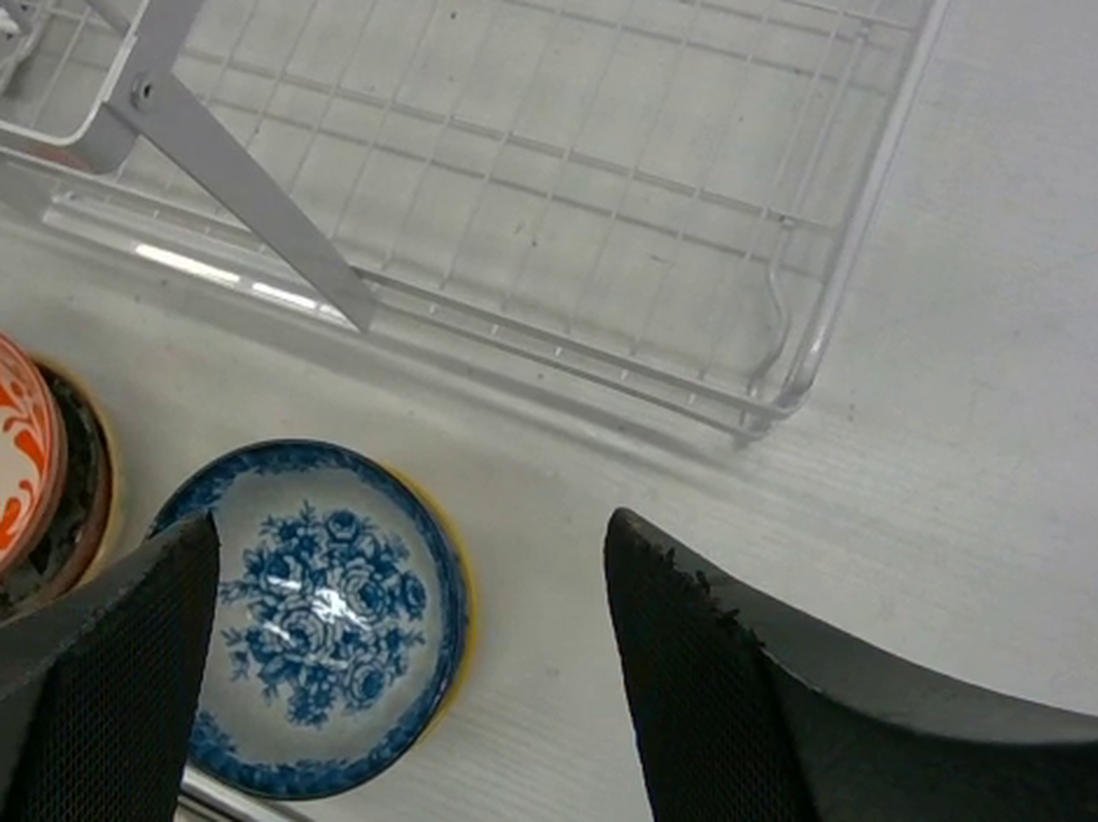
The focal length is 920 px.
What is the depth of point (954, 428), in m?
0.357
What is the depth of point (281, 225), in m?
0.249
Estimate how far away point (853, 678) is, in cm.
7.9
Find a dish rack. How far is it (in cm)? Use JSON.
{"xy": [524, 103], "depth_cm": 41.8}
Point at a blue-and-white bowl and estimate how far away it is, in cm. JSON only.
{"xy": [342, 617], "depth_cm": 35.4}
